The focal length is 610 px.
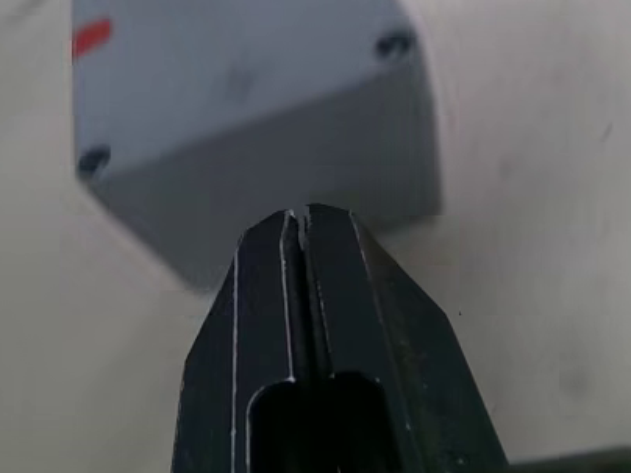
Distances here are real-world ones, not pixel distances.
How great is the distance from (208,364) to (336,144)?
0.171ft

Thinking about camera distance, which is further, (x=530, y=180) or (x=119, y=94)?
(x=530, y=180)

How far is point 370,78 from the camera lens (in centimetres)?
10.1

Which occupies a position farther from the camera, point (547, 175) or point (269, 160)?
point (547, 175)

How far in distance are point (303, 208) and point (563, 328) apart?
0.06 m

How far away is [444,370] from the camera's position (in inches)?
2.62

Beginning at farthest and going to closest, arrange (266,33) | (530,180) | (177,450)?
(530,180) > (266,33) > (177,450)

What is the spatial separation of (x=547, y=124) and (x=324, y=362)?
11.4cm

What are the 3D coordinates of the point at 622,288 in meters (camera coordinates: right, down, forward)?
(0.066, 0.011, 0.138)

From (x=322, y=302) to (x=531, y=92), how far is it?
0.12 m

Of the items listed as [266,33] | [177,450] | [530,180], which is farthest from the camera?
[530,180]

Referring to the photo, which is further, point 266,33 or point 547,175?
point 547,175

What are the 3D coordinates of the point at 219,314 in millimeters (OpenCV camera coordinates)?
(-12, 9, 74)

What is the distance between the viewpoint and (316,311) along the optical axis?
0.07 metres

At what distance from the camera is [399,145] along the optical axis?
0.371 feet

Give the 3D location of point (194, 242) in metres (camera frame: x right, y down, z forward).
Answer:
(-0.023, 0.001, 0.114)

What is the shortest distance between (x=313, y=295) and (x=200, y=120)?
0.144 feet

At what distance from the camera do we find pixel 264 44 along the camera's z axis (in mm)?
102

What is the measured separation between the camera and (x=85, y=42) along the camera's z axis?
12.2 cm

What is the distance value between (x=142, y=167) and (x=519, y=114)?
101mm

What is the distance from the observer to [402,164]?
0.381 ft

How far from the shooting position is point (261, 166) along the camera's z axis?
105mm

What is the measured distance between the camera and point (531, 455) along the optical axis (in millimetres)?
125
